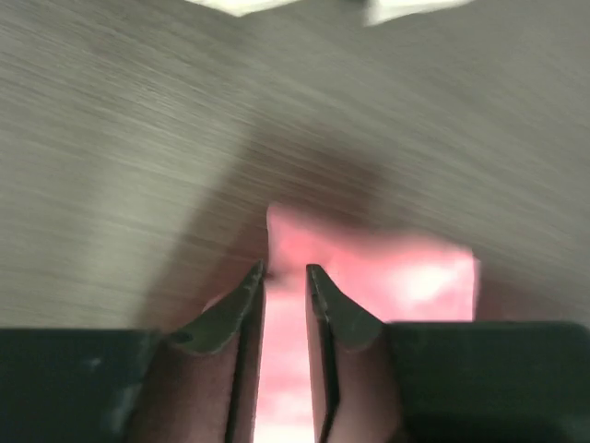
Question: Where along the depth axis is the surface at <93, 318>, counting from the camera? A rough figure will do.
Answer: About 13 inches

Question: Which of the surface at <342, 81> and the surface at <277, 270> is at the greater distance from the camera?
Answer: The surface at <277, 270>

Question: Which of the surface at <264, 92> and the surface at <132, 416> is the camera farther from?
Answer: The surface at <264, 92>

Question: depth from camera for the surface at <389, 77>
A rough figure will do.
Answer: About 11 inches

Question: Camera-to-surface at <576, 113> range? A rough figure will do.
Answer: About 14 inches

